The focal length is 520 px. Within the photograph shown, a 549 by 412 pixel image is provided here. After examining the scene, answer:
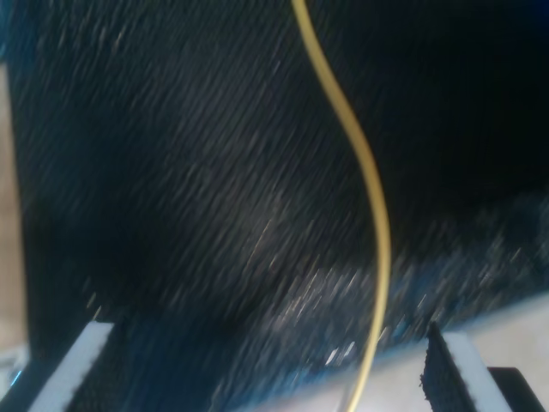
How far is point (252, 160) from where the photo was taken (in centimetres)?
45.1

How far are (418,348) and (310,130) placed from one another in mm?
199

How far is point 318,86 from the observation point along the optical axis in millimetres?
475

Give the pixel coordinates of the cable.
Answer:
[371, 184]

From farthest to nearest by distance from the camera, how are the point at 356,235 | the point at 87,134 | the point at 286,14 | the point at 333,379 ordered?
the point at 286,14, the point at 87,134, the point at 356,235, the point at 333,379

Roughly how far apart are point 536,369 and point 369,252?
14.6 centimetres

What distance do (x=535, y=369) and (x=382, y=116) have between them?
0.23 m

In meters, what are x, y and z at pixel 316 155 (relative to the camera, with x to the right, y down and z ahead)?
(0.031, -0.042, 0.449)

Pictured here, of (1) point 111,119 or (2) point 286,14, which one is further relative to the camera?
(2) point 286,14

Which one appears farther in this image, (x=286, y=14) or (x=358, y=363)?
(x=286, y=14)

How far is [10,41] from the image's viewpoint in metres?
0.51

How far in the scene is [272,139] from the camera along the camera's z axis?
17.98 inches

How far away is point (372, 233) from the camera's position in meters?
0.42

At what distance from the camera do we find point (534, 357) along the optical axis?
15.23 inches

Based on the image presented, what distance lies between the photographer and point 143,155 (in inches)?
17.91

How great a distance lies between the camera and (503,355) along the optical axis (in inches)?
15.24

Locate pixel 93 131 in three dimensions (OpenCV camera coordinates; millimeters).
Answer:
(-166, -64, 466)

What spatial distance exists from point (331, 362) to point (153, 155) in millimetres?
228
